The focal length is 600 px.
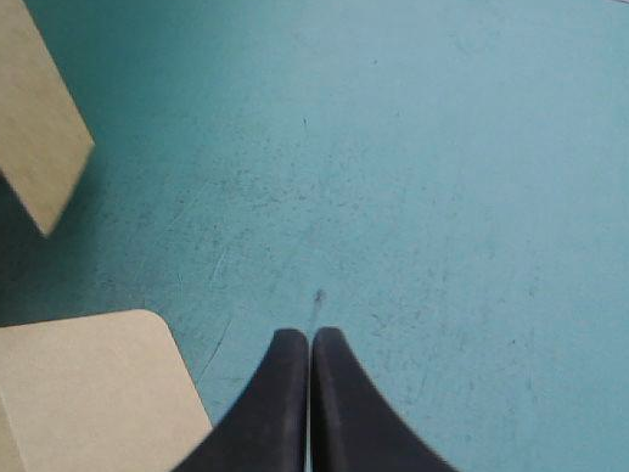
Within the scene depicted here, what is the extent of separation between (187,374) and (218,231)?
0.100 metres

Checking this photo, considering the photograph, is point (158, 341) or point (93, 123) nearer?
point (158, 341)

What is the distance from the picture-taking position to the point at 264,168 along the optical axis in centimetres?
44.6

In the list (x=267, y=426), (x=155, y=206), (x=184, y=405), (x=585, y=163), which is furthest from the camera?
(x=585, y=163)

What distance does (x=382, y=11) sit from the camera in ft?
1.745

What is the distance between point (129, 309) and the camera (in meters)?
0.388

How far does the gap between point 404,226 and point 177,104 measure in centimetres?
19.9

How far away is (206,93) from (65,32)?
12.7 cm

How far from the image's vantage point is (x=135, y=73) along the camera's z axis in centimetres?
47.0

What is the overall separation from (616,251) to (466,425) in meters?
0.180

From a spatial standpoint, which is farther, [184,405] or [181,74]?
[181,74]

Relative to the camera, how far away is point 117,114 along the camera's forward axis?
452 mm

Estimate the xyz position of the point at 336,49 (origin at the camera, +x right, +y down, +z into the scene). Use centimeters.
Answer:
(1.9, -15.9, 50.6)

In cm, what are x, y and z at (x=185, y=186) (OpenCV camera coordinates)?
(-9.3, -3.6, 43.2)

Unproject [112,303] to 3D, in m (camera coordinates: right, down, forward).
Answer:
(-0.131, 0.044, 0.389)

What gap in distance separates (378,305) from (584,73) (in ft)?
0.958

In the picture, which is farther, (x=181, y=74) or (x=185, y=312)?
(x=181, y=74)

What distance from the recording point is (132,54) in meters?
0.478

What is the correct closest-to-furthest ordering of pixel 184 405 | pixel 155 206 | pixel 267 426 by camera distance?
1. pixel 267 426
2. pixel 184 405
3. pixel 155 206

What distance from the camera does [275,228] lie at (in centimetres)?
42.6

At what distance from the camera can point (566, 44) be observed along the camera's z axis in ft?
1.770

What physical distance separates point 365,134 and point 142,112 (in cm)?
17.3

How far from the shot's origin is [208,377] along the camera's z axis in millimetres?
376
